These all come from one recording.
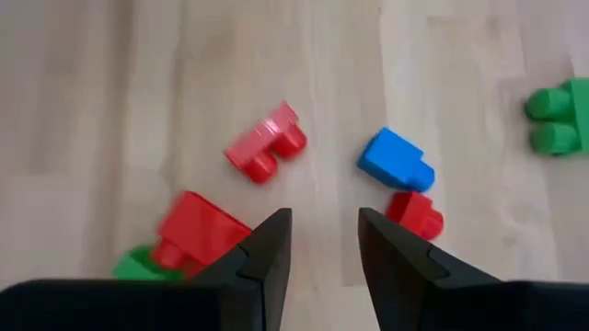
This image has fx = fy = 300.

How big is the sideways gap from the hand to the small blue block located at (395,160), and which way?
Right by 0.066 metres
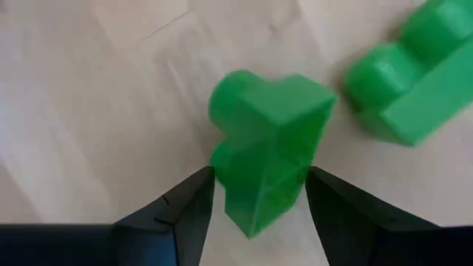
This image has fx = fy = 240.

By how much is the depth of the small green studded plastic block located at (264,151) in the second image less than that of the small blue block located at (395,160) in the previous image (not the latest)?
0.152 metres
